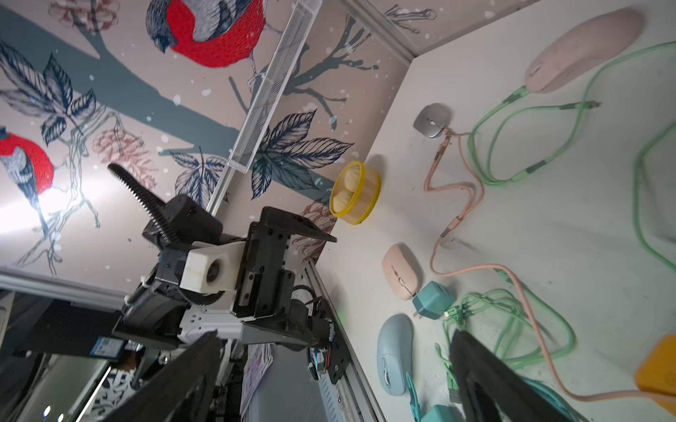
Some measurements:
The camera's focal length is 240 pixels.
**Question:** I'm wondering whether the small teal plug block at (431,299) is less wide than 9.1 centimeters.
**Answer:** Yes

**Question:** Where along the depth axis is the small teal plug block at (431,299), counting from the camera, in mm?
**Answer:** 341 millimeters

